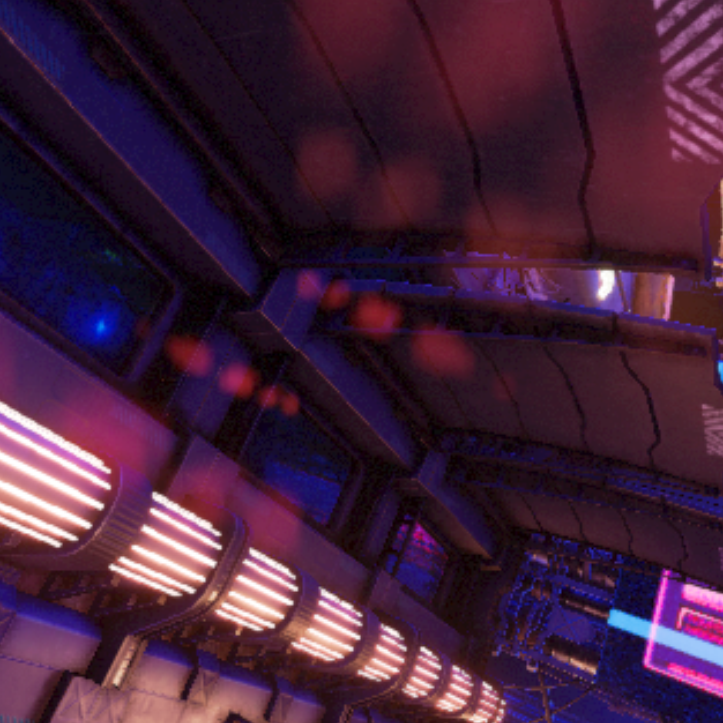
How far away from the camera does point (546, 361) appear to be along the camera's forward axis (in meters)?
8.62

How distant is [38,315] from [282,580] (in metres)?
3.72

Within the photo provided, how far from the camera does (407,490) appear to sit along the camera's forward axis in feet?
40.6

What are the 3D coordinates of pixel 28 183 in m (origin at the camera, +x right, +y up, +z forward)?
(-2.93, 1.56, 6.23)

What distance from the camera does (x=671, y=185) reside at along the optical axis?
5290mm

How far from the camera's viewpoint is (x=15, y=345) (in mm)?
5619

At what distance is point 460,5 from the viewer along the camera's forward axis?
4622 millimetres

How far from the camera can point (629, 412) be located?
29.3 feet

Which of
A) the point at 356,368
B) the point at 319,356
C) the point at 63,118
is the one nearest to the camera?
the point at 63,118

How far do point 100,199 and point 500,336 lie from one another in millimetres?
4225

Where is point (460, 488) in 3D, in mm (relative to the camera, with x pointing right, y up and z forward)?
(1732, -2290, 13571)

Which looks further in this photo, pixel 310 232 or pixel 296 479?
pixel 296 479

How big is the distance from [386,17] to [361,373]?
572cm

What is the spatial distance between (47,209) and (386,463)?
6.87 metres

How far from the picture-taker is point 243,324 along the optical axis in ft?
26.9

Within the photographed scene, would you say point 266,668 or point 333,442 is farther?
point 333,442

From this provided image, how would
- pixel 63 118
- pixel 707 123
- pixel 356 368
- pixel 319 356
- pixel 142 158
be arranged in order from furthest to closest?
pixel 356 368, pixel 319 356, pixel 142 158, pixel 63 118, pixel 707 123

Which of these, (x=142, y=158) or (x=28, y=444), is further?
(x=142, y=158)

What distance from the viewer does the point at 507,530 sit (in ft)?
50.4

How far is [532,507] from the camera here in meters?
14.2

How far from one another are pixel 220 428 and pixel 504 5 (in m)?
5.68

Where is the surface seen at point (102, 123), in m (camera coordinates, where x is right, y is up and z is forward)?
(-2.16, 1.98, 5.95)

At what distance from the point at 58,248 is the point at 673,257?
5.24 metres
